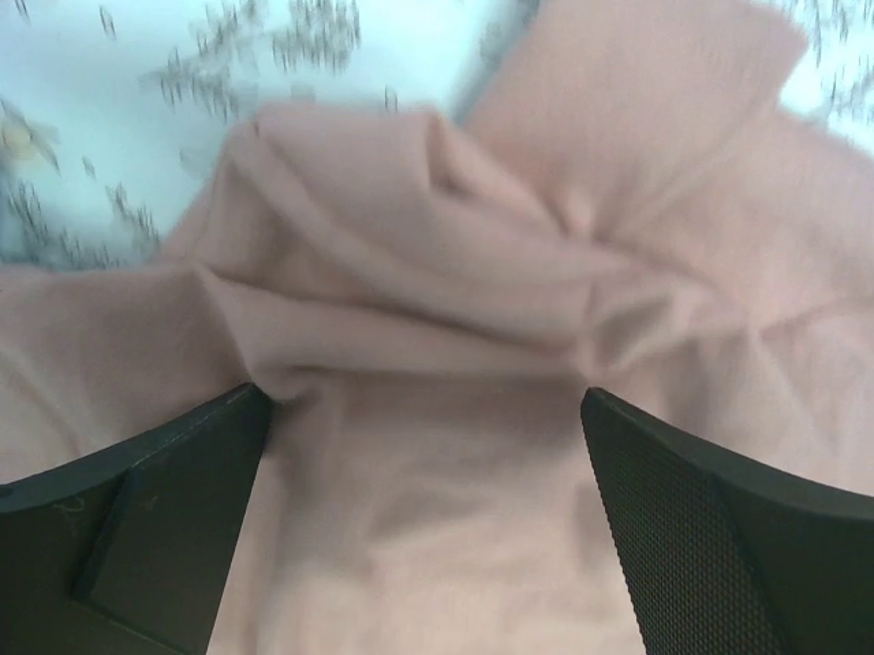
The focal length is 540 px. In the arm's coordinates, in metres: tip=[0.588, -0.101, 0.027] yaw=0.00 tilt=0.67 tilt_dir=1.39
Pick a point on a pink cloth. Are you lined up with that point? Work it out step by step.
Pink cloth: pixel (630, 228)
Where the gripper would land if lowered straight down: (421, 397)
Gap right in the image ≈ 0.058 m
Gap up in the image ≈ 0.046 m
Image right, in the arm's axes = (cos(yaw), sin(yaw)) = (cos(0.00), sin(0.00)) = (1.000, 0.000)
Image up, in the arm's axes = (-sin(yaw), cos(yaw)) = (0.000, 1.000)
Move = gap right × image right + gap up × image up = 0.058 × (1.000, 0.000) + 0.046 × (0.000, 1.000) = (0.058, 0.046) m
Target = tip + move = (0.588, -0.101) + (0.058, 0.046) = (0.646, -0.055) m
Length of the move = √(0.058² + 0.046²) = 0.074 m
Lined up (within 0.02 m)? 0.074 ≥ 0.02, so no
